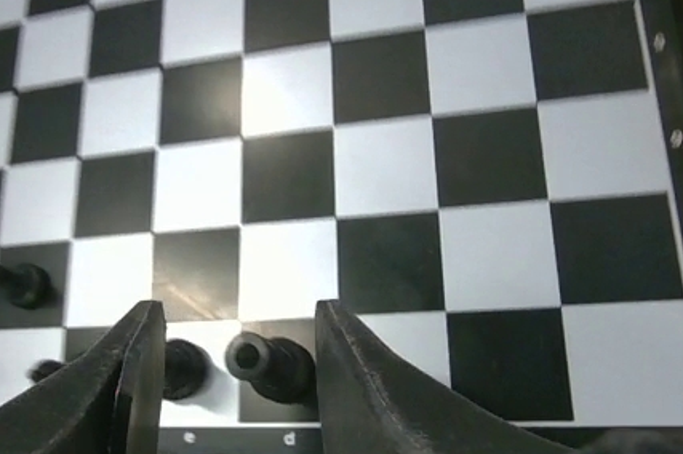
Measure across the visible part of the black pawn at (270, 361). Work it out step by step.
Actual size ≈ 1.8 cm
Endpoints: (266, 396), (274, 337)
Size in pixels = sqrt((274 - 266)^2 + (396 - 337)^2) = 60 px
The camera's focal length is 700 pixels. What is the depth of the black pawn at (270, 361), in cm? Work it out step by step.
Depth = focal length * actual size / size in pixels = 700 * 1.8 / 60 = 21.0 cm
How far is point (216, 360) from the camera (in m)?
0.219
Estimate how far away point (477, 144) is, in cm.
21.4
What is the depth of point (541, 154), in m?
0.207
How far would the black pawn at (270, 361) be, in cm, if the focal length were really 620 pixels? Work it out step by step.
Depth = focal length * actual size / size in pixels = 620 * 1.8 / 60 = 18.6 cm
